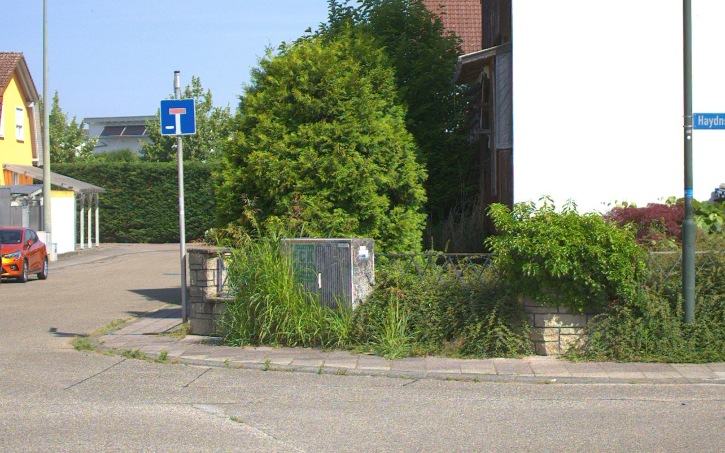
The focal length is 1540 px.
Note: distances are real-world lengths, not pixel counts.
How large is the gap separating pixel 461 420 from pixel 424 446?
1.16 m

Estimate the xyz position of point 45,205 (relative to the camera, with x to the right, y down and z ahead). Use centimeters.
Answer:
(-1163, -76, 5647)

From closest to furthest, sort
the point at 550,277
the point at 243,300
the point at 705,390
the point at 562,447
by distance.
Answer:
1. the point at 562,447
2. the point at 705,390
3. the point at 550,277
4. the point at 243,300

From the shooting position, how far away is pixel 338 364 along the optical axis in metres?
14.1

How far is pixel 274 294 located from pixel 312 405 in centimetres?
481

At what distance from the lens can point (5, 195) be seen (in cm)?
5132

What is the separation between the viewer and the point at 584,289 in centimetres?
1412

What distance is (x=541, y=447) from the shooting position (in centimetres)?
950

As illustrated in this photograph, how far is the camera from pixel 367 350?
49.8ft

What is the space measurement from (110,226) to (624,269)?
6771cm

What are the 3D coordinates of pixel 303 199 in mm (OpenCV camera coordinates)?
(-822, -368, 21216)

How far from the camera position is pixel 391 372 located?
533 inches

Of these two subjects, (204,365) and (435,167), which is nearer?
(204,365)

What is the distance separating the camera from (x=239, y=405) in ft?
38.0

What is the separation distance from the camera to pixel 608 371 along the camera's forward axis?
13.3 meters

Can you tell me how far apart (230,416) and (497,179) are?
50.0 feet

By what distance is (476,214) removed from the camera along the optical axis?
2468 cm

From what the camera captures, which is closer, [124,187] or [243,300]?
[243,300]

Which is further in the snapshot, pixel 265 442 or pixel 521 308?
pixel 521 308

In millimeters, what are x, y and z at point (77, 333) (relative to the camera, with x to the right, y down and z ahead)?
(-3708, 1377, 19992)

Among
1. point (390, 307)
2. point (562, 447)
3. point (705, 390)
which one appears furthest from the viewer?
point (390, 307)

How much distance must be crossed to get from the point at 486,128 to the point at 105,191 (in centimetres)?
4720

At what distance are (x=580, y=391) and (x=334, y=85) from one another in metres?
9.93
